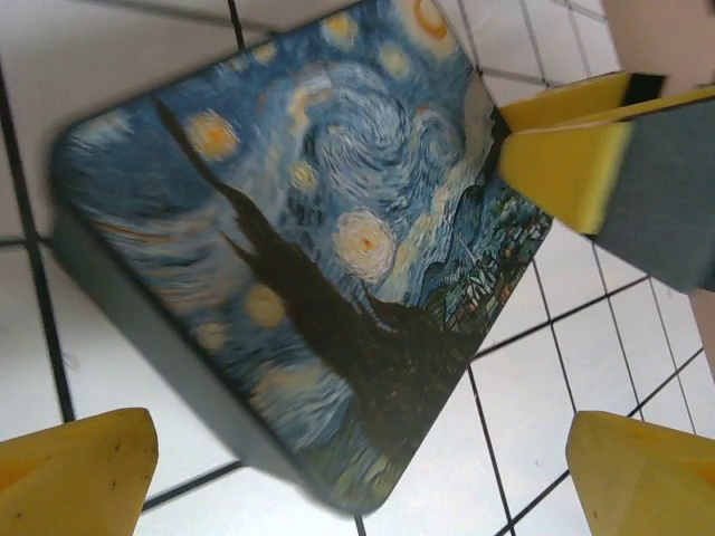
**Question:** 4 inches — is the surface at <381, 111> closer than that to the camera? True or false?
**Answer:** false

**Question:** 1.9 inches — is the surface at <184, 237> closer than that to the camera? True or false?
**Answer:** false

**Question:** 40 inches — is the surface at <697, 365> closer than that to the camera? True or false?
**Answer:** true

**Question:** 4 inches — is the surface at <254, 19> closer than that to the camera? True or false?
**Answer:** false

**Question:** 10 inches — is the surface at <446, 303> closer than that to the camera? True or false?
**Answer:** true

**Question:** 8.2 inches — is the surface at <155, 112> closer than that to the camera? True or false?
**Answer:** true

